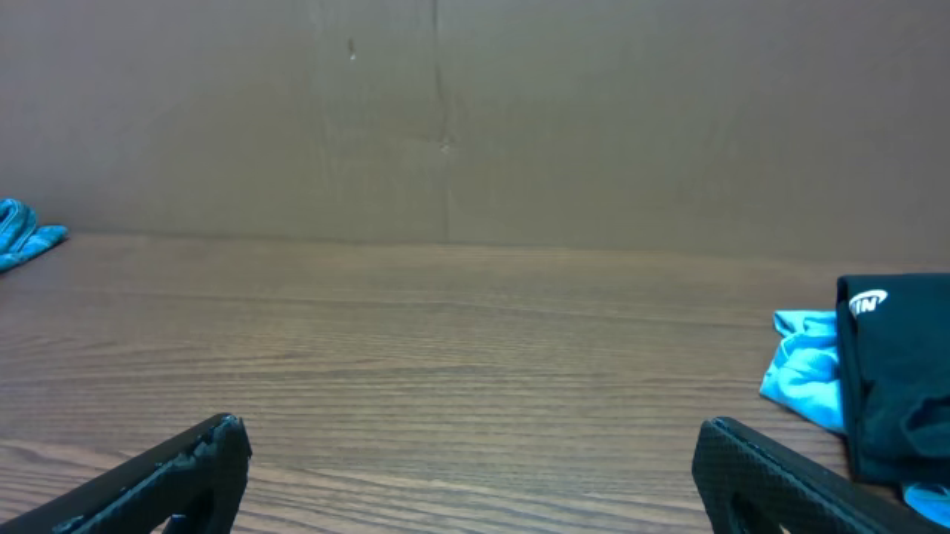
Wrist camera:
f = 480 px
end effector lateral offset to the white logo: Right: 0.290 meters.
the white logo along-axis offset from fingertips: 0.239 meters.
